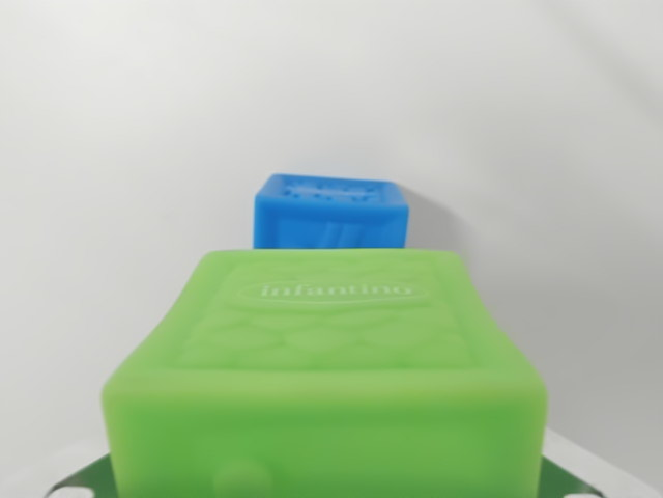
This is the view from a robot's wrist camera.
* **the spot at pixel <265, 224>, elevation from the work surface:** 5 cm.
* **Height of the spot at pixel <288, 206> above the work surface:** 5 cm.
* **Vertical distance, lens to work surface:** 23 cm.
